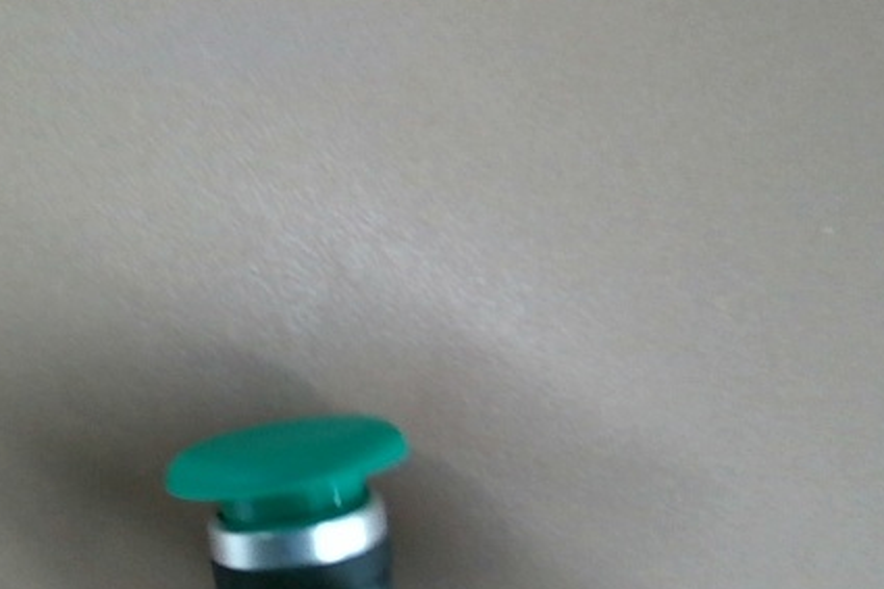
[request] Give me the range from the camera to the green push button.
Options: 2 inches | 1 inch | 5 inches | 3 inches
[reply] 5 inches
